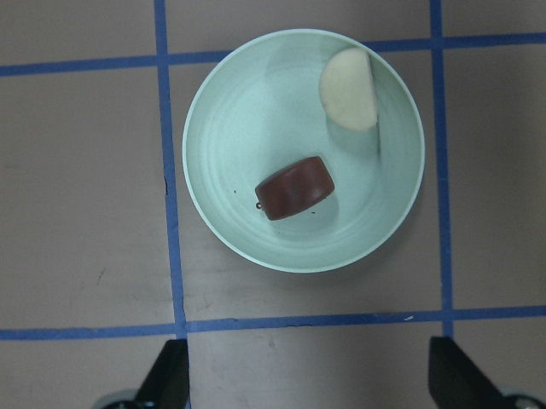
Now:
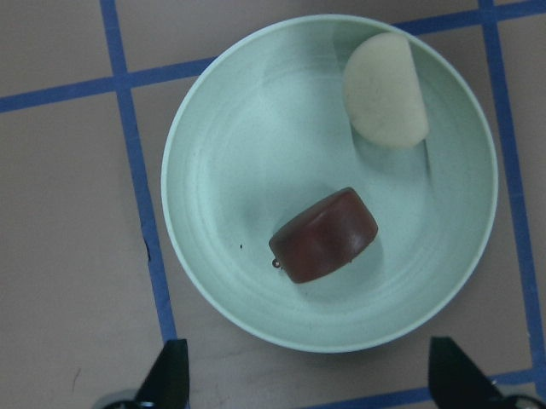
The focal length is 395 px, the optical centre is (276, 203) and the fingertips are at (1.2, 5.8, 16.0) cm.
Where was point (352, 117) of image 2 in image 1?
[323, 104]
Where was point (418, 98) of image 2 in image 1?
[370, 96]
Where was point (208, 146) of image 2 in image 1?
[220, 114]
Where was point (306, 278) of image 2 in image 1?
[278, 216]
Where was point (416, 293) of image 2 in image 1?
[358, 240]
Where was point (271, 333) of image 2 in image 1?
[250, 255]
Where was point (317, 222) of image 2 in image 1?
[289, 175]
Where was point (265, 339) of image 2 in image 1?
[245, 257]
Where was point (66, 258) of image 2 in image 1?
[106, 185]
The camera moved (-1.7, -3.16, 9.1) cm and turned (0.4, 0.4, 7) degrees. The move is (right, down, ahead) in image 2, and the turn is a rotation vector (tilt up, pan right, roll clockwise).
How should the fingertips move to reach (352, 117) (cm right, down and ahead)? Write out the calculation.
Match in image 1: (323, 104)
Lens distortion: small
Without the rotation = (323, 104) rotated by (-0.4, -0.4, -7) degrees = (308, 102)
Shift in x = 308 - 352 = -44 px
Pixels from centre = 308 - 276 = 32 px
Depth = (focal length * move right - pixels from centre * move ahead) / shift = (395 * (-1.7) - 32 * 9.1) / (-44) = (-671.5 - 291.2) / (-44) = -962.7 / (-44) = 21.9 cm
Right of the camera = (x - centre x) * depth / focal length = (352 - 276) * 21.9 / 395 = 4.2 cm
Down from the camera = (y - centre y) * depth / focal length = (117 - 203) * 21.9 / 395 = -4.8 cm
From the fingertips = (right, down, depth) - fingertips = (4.2, -4.8, 21.9) - (1.2, 5.8, 16.0) = (3.0, -10.6, 5.9) cm
Between the fingers? no
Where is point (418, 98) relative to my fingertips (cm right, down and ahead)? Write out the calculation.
Match in image 1: (370, 96)
Lens distortion: small
Without the rotation = (370, 96) rotated by (-0.4, -0.4, -7) degrees = (353, 89)
Shift in x = 353 - 418 = -65 px
Pixels from centre = 353 - 276 = 77 px
Depth = (focal length * move right - pixels from centre * move ahead) / shift = (395 * (-1.7) - 77 * 9.1) / (-65) = (-671.5 - 700.7) / (-65) = -1372.2 / (-65) = 21.1 cm
Right of the camera = (x - centre x) * depth / focal length = (418 - 276) * 21.1 / 395 = 7.6 cm
Down from the camera = (y - centre y) * depth / focal length = (98 - 203) * 21.1 / 395 = -5.6 cm
From the fingertips = (right, down, depth) - fingertips = (7.6, -5.6, 21.1) - (1.2, 5.8, 16.0) = (6.4, -11.4, 5.1) cm
Between the fingers? no
